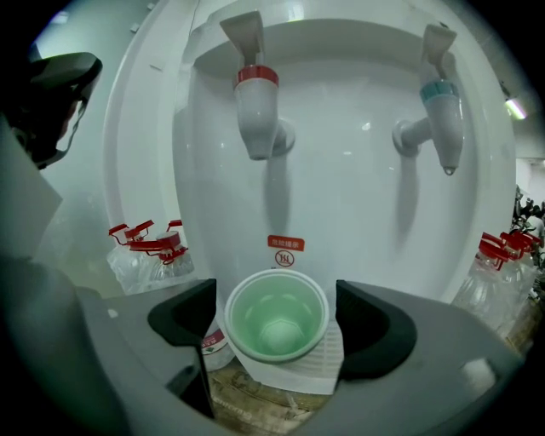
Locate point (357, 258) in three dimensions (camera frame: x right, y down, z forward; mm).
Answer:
(75, 37, 99)

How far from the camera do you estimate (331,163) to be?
8.9 centimetres

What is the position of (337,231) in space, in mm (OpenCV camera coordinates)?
(55, 12, 101)

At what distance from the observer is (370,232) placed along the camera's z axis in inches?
3.59

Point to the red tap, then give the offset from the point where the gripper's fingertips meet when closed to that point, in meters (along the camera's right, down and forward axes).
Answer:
[255,101], offset (0.000, -0.104, -0.061)

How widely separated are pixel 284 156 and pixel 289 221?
5.5 centimetres

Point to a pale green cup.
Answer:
(277,315)

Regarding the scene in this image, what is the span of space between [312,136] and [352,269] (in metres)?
0.120

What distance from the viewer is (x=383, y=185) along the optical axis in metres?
0.079

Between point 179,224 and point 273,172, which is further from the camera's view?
point 179,224

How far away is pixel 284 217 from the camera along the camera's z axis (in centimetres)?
11.2

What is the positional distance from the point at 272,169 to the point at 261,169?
10 mm

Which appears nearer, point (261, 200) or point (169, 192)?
point (261, 200)

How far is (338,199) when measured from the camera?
9.4 cm

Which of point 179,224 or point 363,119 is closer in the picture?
point 363,119

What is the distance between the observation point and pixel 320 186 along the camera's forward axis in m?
0.096

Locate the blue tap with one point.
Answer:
[442,115]

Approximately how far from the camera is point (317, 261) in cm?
11.3

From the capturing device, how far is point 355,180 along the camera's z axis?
8.6 centimetres

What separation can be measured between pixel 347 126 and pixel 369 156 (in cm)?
2.8
